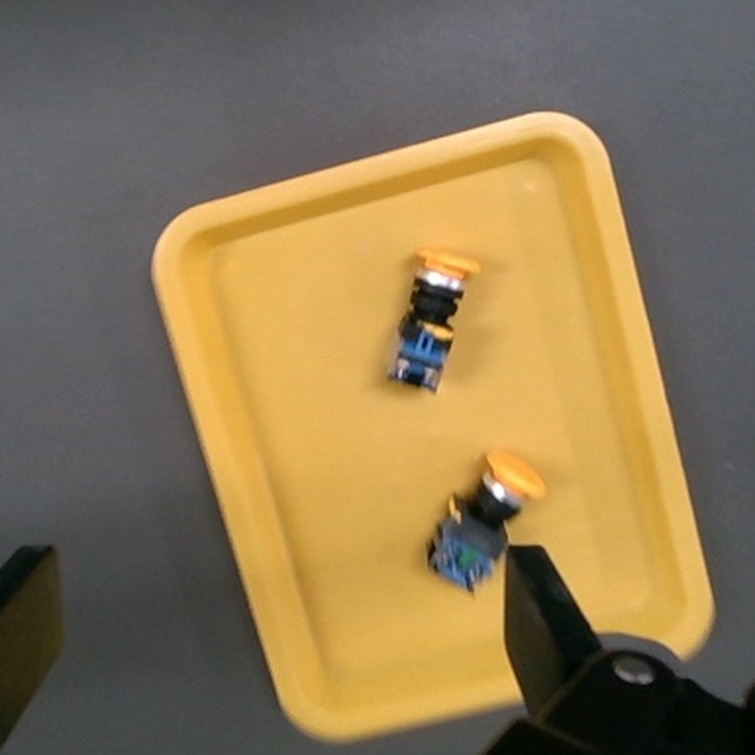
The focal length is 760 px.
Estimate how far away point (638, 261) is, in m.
0.454
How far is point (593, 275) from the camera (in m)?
0.451
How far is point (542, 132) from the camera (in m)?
0.427
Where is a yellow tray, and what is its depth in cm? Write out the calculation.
Position in the image: (283, 281)
Endpoints: (364, 159), (511, 700)
Apparent size = sqrt((511 - 364)^2 + (700 - 159)^2) = 561 px
Physical size: about 33.5 cm
Depth = focal length * physical size / apparent size = 760 * 33.5 / 561 = 45.4 cm
